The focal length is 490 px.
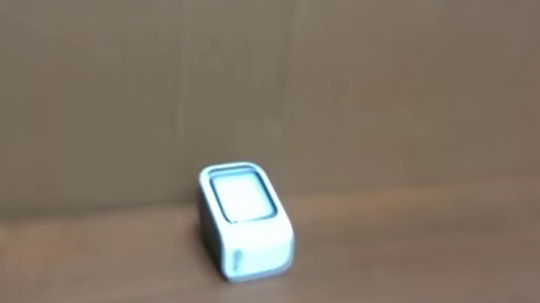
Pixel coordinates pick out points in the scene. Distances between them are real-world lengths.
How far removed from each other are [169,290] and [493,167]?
25.26 inches

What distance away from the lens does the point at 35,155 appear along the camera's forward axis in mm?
598

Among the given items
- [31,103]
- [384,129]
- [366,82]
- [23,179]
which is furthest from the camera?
[384,129]

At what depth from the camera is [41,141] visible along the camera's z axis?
23.34 inches

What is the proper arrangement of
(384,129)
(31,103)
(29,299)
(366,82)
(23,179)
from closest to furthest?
(29,299) → (31,103) → (23,179) → (366,82) → (384,129)

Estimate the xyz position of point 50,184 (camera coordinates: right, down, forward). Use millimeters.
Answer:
(-294, 44, 625)

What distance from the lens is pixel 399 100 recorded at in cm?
77.5

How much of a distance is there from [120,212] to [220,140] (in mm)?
173

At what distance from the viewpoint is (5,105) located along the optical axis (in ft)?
1.824

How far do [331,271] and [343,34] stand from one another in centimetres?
31.3

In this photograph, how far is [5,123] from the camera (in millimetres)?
565

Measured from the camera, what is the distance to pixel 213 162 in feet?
2.310

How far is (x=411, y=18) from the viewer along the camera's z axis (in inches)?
28.10

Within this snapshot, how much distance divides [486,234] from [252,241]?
381 mm

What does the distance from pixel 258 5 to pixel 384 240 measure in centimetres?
35.9

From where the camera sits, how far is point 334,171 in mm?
796

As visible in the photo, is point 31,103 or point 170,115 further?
point 170,115

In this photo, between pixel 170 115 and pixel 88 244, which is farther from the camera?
pixel 170 115

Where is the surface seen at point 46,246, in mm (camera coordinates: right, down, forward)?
(-279, 119, 578)

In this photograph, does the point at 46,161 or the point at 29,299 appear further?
the point at 46,161

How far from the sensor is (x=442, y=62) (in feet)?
2.530

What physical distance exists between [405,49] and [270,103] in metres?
0.209

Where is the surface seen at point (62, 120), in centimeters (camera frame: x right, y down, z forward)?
(-26.1, -3.9, 59.1)
